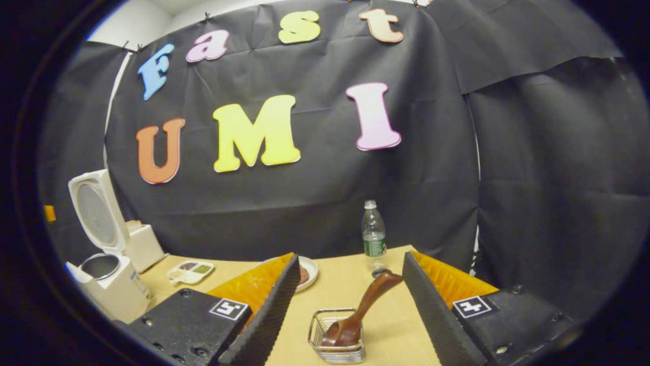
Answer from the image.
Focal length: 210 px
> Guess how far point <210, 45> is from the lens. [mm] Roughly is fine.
666 mm
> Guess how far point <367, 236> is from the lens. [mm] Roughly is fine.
525 mm
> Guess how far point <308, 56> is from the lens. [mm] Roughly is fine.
720 mm
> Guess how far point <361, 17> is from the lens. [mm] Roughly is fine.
684 mm
